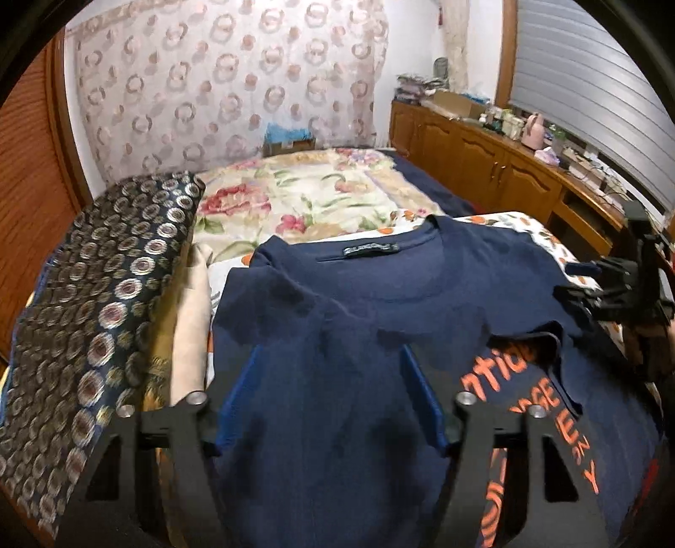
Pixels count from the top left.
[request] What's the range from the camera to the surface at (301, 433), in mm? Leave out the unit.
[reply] 126
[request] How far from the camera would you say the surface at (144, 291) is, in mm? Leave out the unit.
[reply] 113
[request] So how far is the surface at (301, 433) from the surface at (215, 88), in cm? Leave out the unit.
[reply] 186.4
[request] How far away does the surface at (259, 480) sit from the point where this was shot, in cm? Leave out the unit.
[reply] 10.4
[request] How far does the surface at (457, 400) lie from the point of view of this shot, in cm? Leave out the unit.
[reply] 7.0
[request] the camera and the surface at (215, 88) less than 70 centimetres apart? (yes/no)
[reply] no
